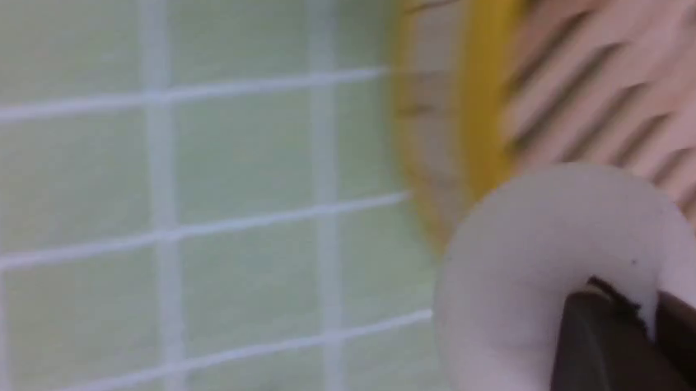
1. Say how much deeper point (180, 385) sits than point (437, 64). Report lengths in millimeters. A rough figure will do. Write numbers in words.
thirty-four millimetres
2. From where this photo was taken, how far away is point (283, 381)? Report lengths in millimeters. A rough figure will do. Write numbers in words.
two hundred thirty-one millimetres
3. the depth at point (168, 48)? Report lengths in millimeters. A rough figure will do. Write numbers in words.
two hundred six millimetres
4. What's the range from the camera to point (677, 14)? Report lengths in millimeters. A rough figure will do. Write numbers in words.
two hundred twenty-four millimetres
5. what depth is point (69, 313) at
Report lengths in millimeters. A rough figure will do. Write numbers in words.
two hundred eight millimetres
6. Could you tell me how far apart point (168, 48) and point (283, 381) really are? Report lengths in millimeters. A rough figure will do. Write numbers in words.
one hundred six millimetres
